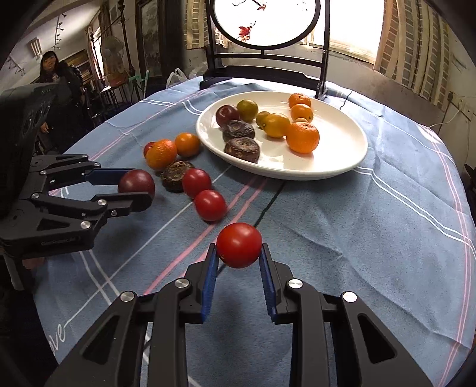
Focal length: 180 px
For the red tomato located at (238, 242), the width is 3 cm.
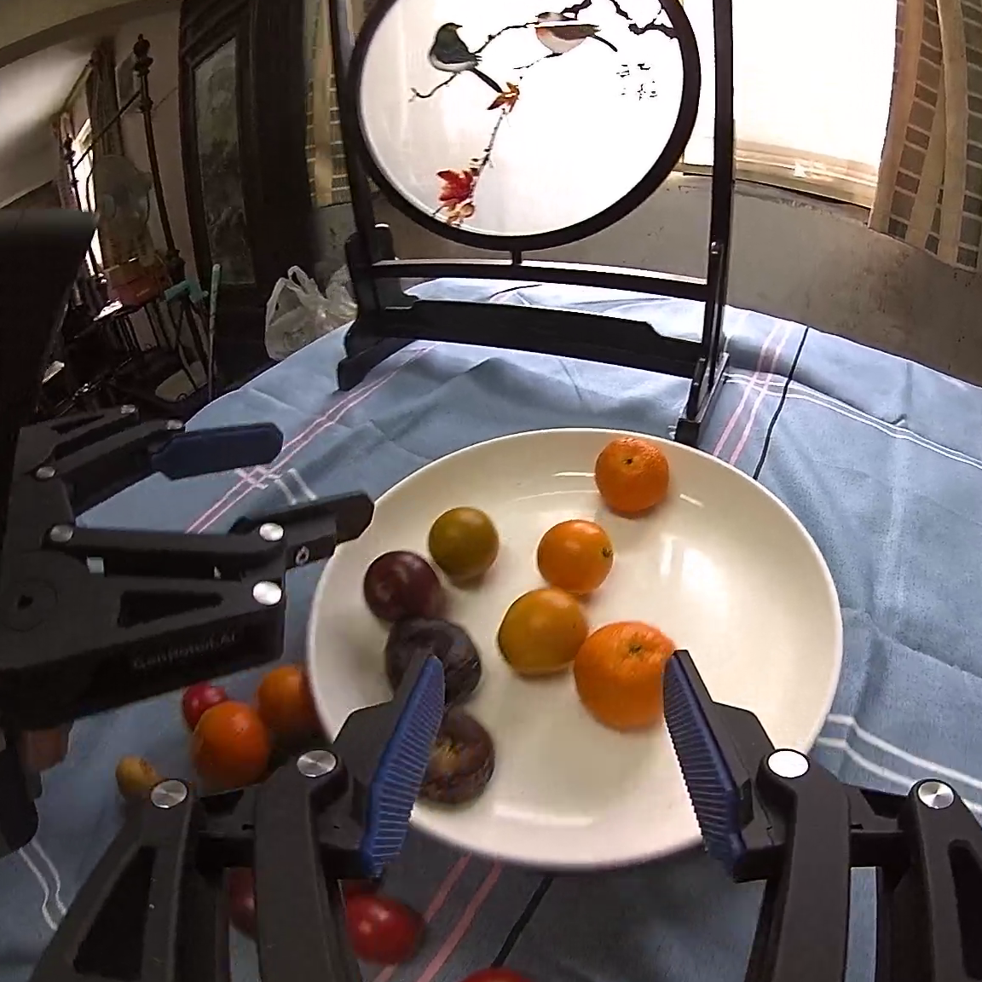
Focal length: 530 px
For the brownish round fruit located at (544, 628), the width is 4 cm.
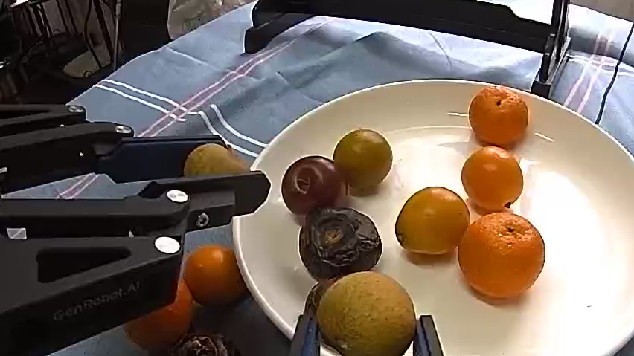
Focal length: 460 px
For the dark purple fruit located at (312, 182), the width is 4 cm.
